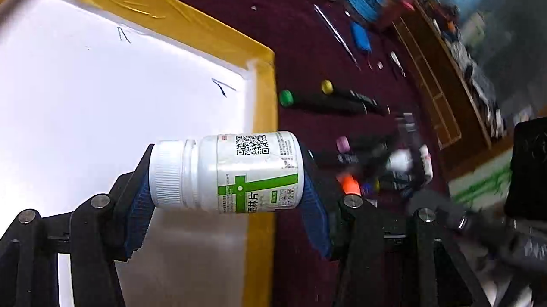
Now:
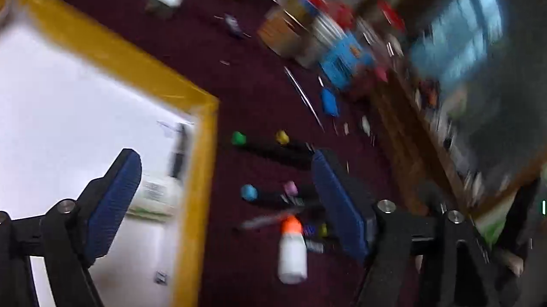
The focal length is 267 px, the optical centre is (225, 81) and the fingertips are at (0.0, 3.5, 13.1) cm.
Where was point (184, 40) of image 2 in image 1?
out of view
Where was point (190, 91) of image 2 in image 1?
[242, 43]
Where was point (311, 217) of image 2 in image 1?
[366, 174]
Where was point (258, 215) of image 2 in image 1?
[321, 178]
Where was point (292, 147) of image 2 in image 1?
[338, 94]
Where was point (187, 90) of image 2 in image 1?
[239, 42]
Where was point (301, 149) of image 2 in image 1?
[349, 97]
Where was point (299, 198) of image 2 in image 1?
[352, 154]
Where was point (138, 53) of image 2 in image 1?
[177, 4]
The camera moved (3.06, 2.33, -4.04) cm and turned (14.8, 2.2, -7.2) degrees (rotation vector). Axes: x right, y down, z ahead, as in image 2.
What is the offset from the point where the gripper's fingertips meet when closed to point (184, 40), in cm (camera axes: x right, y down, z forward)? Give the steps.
Match in image 1: out of view, so can't triangulate
Depth ~ 35.7 cm
Right of the camera ~ -5.6 cm
Down from the camera ~ -5.6 cm
Offset = (right, down, depth) - fingertips = (-5.6, -5.6, 35.7) - (0.0, 3.5, 13.1) = (-5.6, -9.1, 22.6) cm
If I closed now, would that point be between the fingertips? no
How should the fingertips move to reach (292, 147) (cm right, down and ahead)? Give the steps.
Match in image 1: (338, 94)
Lens distortion: too large to triangulate
Depth ~ 33.0 cm
Right of the camera ~ 8.5 cm
Down from the camera ~ 8.4 cm
Offset = (right, down, depth) - fingertips = (8.5, 8.4, 33.0) - (0.0, 3.5, 13.1) = (8.5, 4.9, 19.9) cm
If I closed now, would that point be between the fingertips? no
